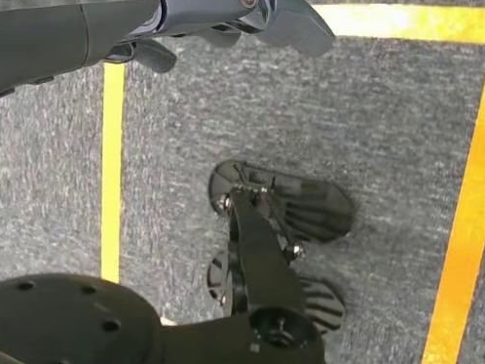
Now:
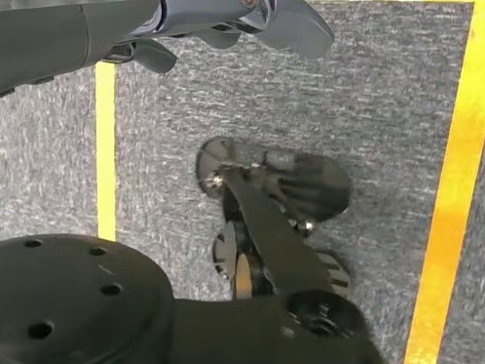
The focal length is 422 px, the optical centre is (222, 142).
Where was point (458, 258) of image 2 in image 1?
[470, 298]
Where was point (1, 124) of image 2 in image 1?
[4, 143]
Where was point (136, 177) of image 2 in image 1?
[142, 202]
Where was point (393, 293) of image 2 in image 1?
[403, 331]
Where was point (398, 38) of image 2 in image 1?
[415, 76]
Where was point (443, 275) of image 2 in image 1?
[455, 315]
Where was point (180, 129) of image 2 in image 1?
[189, 157]
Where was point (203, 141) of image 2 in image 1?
[212, 168]
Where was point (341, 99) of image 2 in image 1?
[354, 134]
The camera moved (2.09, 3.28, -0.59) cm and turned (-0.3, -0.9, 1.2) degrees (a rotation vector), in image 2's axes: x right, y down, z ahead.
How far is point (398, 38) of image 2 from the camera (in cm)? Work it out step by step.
In image 1: (415, 76)
Lens distortion: small
Without the rotation = (415, 76) rotated by (0.3, 0.9, -1.2) degrees = (422, 69)
Disparity in y = 69 − 38 = 31 px
Pixels from centre = 69 − 142 = -73 px
Depth = (focal length × move down − pixels from centre × move ahead) / disparity = (422 × 3.28 − (-73) × (-0.59)) / 31 = (1384.16 − 43.07) / 31 = 1341.09 / 31 = 43.3 cm
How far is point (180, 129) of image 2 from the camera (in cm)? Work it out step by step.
In image 1: (189, 157)
Lens distortion: small
Without the rotation = (189, 157) rotated by (0.3, 0.9, -1.2) degrees = (196, 155)
Disparity in y = 155 − 129 = 26 px
Pixels from centre = 155 − 142 = 13 px
Depth = (focal length × move down − pixels from centre × move ahead) / disparity = (422 × 3.28 − 13 × (-0.59)) / 26 = (1384.16 − (-7.67)) / 26 = 1391.83 / 26 = 53.5 cm
